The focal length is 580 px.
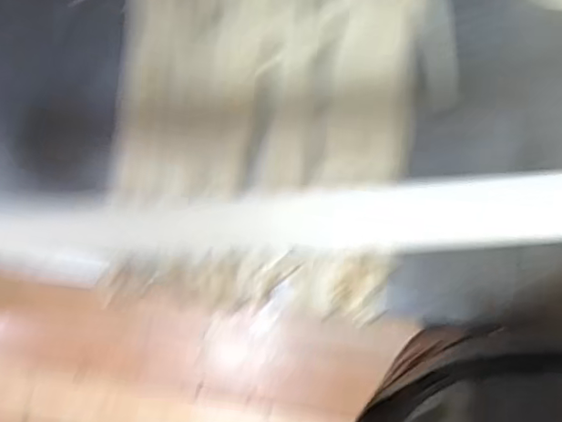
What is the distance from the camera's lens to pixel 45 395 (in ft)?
5.121

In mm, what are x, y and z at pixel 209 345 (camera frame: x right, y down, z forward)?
(-169, 331, 1471)

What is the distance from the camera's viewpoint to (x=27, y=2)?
0.633 metres

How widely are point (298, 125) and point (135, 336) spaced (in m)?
1.113

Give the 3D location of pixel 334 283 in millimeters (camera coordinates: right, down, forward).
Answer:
(50, 65, 529)

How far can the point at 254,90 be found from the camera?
22.05 inches

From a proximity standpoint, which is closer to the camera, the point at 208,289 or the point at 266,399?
the point at 208,289

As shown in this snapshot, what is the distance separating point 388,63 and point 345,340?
99.3cm

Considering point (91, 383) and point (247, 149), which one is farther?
point (91, 383)

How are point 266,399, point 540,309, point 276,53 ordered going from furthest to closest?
point 266,399
point 276,53
point 540,309

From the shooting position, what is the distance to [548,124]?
1.676 feet

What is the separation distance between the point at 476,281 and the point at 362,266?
103mm

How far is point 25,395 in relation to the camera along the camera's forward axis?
1.565 metres

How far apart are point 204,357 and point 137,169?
973mm

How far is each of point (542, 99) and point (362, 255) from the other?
0.218 meters

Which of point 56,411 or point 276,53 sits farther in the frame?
point 56,411

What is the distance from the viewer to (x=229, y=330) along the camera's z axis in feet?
4.786

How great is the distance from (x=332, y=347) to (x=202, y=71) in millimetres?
985

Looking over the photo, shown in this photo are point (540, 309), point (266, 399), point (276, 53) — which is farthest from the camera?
point (266, 399)

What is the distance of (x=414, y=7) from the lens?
1.722ft

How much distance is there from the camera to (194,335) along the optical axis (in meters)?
1.475

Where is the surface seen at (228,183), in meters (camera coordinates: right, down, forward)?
(-0.048, -0.027, 0.562)

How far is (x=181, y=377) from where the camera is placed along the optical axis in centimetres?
148.8
